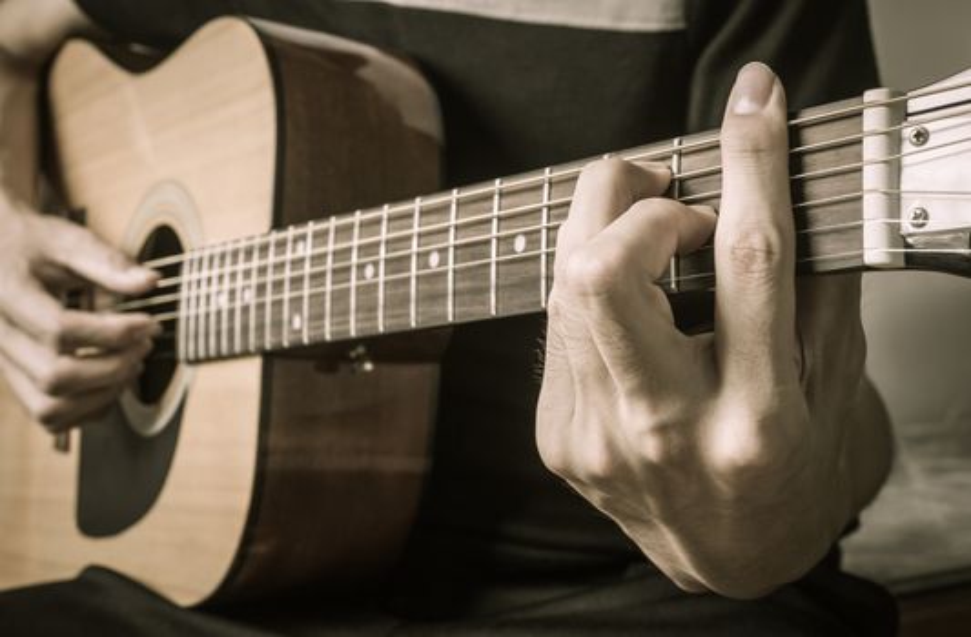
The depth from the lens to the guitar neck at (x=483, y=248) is 30.1 inches.
